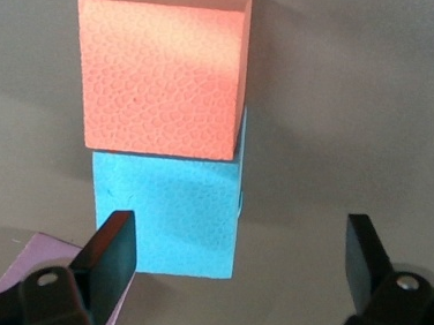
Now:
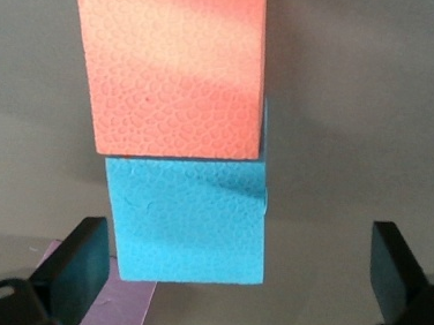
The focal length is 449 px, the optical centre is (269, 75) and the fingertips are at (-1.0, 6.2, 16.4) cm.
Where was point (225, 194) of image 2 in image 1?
[201, 191]
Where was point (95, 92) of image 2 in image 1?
[87, 91]
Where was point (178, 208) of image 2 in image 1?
[156, 202]
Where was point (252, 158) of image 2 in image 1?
[227, 159]
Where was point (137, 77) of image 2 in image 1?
[127, 79]
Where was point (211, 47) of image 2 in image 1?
[195, 56]
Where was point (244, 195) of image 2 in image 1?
[217, 193]
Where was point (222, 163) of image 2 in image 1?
[199, 162]
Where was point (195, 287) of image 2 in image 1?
[169, 282]
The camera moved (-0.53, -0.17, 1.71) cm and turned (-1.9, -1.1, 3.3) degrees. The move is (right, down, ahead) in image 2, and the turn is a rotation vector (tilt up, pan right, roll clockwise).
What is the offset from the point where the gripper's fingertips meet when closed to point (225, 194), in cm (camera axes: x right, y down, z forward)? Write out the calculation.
In image 1: (201, 191)
Lens distortion: small
Without the rotation = (201, 191) rotated by (1.9, 1.1, -3.3) degrees = (217, 178)
Parallax in y = 178 - 194 = -16 px
Pixels from centre = 178 - 75 = 103 px
Depth = (focal length * move down - pixels from centre * move ahead) / parallax = (449 * (-0.17) - 103 * 1.71) / (-16) = (-76.33 - 176.13) / (-16) = -252.46 / (-16) = 15.8 cm
Right of the camera = (x - centre x) * depth / focal length = (225 - 269) * 15.8 / 449 = -1.5 cm
Down from the camera = (y - centre y) * depth / focal length = (194 - 75) * 15.8 / 449 = 4.2 cm
From the fingertips = (right, down, depth) - fingertips = (-1.5, 4.2, 15.8) - (-1.0, 6.2, 16.4) = (-0.5, -2.0, -0.6) cm
Is that point where the fingertips would close? no
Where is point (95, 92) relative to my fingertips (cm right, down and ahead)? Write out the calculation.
In image 1: (87, 91)
Lens distortion: small
Without the rotation = (87, 91) rotated by (1.9, 1.1, -3.3) degrees = (98, 86)
Parallax in y = 86 - 92 = -6 px, too small to triangulate
Estimated depth ≈ 15.3 cm
Right of the camera = (x - centre x) * depth / focal length = (95 - 269) * 15.3 / 449 = -5.9 cm
Down from the camera = (y - centre y) * depth / focal length = (92 - 75) * 15.3 / 449 = 0.6 cm
From the fingertips = (right, down, depth) - fingertips = (-5.9, 0.6, 15.3) - (-1.0, 6.2, 16.4) = (-4.9, -5.6, -1.1) cm
Is that point where the fingertips would close? no
